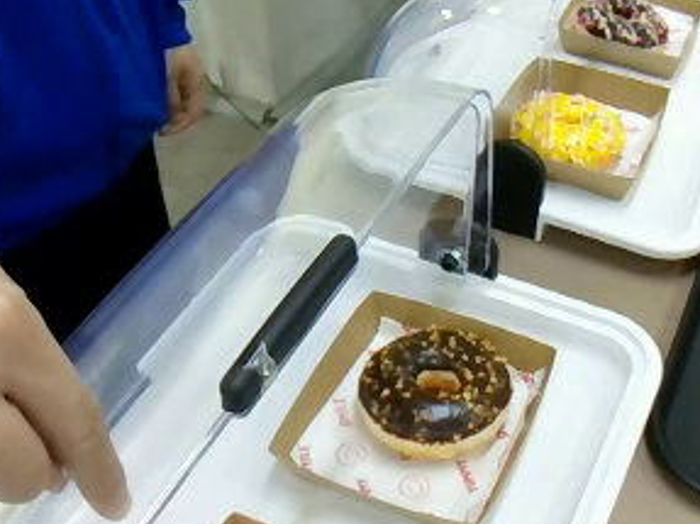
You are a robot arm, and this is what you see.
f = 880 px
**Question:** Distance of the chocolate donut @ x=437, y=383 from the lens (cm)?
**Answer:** 53.4 centimetres.

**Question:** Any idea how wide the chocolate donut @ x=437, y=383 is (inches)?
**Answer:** 3.6 inches.

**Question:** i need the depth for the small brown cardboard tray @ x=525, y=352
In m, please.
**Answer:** 0.557 metres.

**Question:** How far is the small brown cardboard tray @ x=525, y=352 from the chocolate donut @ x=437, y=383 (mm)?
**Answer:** 66 millimetres.

